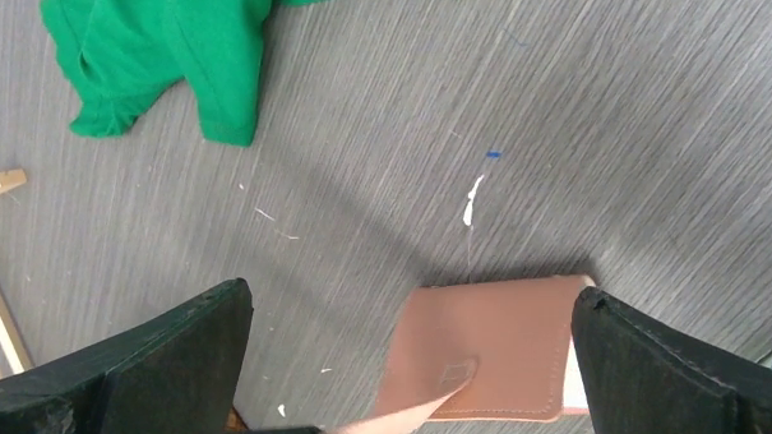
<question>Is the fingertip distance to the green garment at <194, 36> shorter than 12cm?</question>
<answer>no</answer>
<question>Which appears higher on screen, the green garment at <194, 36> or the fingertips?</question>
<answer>the green garment at <194, 36></answer>
